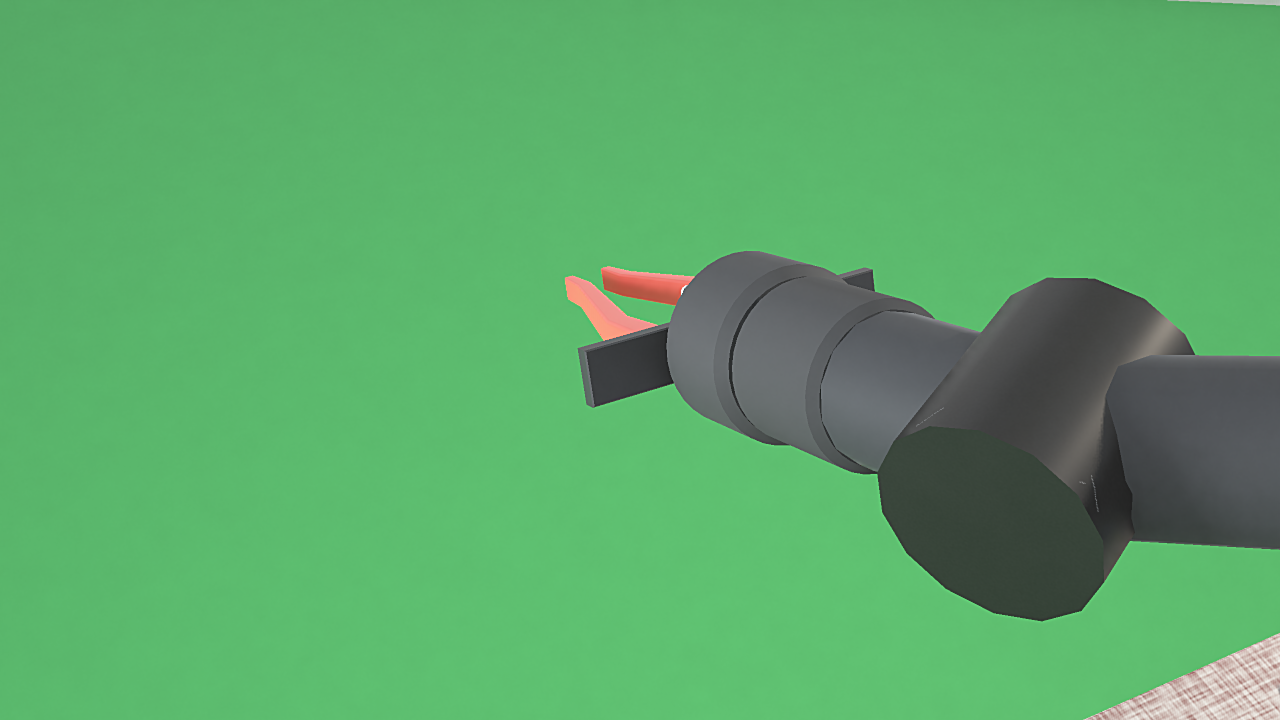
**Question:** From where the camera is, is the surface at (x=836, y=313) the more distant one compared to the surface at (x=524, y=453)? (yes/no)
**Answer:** no

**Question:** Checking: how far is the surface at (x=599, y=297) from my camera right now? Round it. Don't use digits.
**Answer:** sixty-two centimetres

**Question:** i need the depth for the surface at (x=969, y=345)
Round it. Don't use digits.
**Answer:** forty-five centimetres

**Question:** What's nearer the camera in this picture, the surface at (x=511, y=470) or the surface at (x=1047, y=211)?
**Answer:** the surface at (x=511, y=470)

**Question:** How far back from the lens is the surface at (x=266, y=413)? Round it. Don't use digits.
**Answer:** two hundred forty-four centimetres

